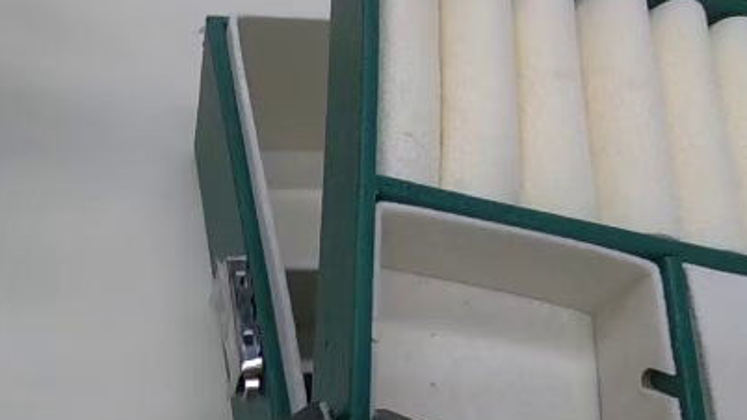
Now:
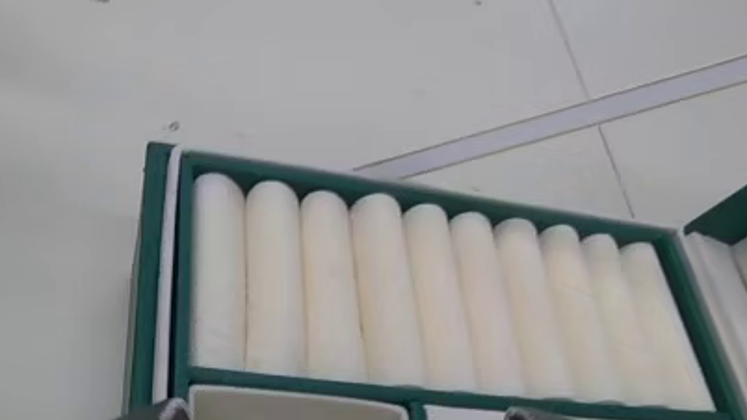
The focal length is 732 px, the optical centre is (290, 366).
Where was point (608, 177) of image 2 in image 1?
hidden
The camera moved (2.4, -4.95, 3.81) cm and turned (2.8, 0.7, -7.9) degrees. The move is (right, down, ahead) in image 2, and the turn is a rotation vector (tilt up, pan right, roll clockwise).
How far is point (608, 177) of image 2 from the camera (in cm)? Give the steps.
Match in image 1: hidden, so can't triangulate
Depth ≈ 34.8 cm
